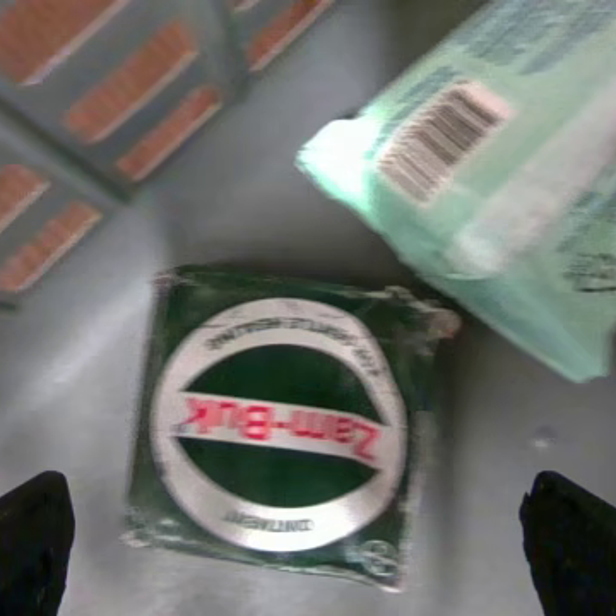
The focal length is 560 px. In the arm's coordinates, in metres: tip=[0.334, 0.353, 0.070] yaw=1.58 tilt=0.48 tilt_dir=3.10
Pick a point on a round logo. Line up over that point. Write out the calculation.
Round logo: at (252, 426)
Where the gripper would land: (285, 466)
Offset right in the picture ~ -0.007 m
Offset up in the picture ~ 0.009 m
Picture right, in the arm's axes = (cos(yaw), sin(yaw)) = (cos(1.58), sin(1.58)) = (-0.009, 1.000)
Picture up, in the arm's axes = (-sin(yaw), cos(yaw)) = (-1.000, -0.009)
Move = offset right * picture right + offset up * picture up = -0.007 * (-0.009, 1.000) + 0.009 * (-1.000, -0.009) = (-0.009, -0.007) m
Goal = tip + move = (0.334, 0.353) + (-0.009, -0.007) = (0.325, 0.346) m
Distance to move = sqrt((-0.009)**2 + (-0.007)**2) = 0.011 m
Lined up already (within 0.02 m)? 0.011 < 0.02, so yes
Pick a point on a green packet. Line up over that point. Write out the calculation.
Green packet: at (283, 442)
Where the gripper would land: (285, 466)
Offset right in the picture ~ 0.000 m
Offset up in the picture ~ 0.006 m
Picture right, in the arm's axes = (cos(yaw), sin(yaw)) = (cos(1.58), sin(1.58)) = (-0.009, 1.000)
Picture up, in the arm's axes = (-sin(yaw), cos(yaw)) = (-1.000, -0.009)
Move = offset right * picture right + offset up * picture up = 0.000 * (-0.009, 1.000) + 0.006 * (-1.000, -0.009) = (-0.006, 0.000) m
Goal = tip + move = (0.334, 0.353) + (-0.006, 0.000) = (0.328, 0.353) m
Distance to move = sqrt((-0.006)**2 + 0.000**2) = 0.006 m
Lined up already (within 0.02 m)? 0.006 < 0.02, so yes
